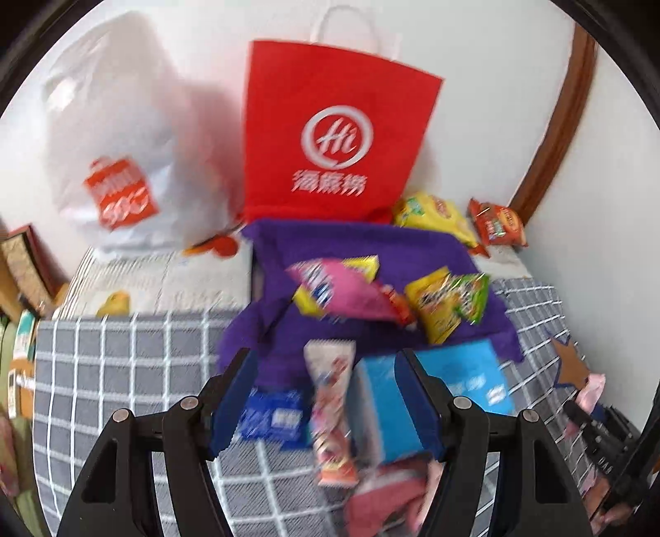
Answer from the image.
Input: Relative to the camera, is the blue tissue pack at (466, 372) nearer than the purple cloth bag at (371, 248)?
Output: yes
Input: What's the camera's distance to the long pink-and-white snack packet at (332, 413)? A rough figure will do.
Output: 18 cm
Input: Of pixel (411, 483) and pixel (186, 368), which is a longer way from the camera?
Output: pixel (186, 368)
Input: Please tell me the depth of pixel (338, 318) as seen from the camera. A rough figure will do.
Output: 28 cm
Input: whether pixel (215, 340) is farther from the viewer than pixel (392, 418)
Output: yes
